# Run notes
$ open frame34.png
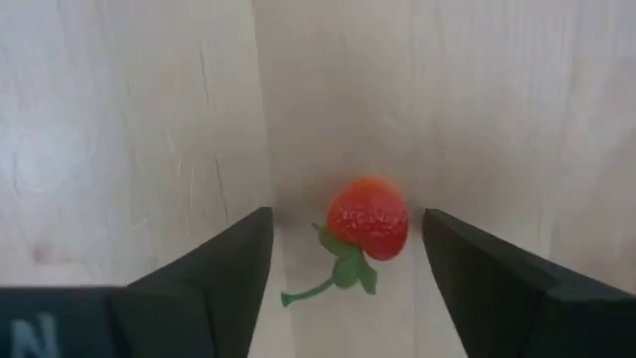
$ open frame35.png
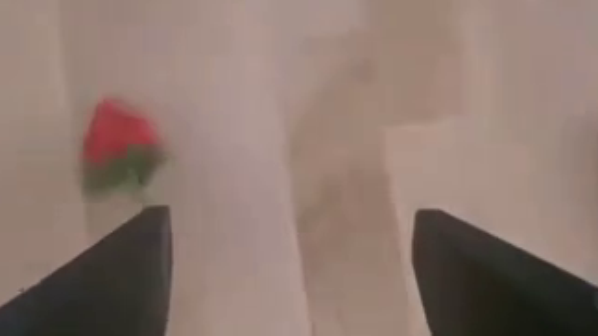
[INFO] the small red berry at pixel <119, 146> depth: 26 cm
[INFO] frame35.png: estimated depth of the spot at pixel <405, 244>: 29 cm
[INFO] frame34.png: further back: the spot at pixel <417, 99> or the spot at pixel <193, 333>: The spot at pixel <417, 99>
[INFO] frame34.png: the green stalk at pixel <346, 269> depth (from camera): 11 cm
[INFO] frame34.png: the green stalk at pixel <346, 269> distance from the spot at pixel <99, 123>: 10 cm
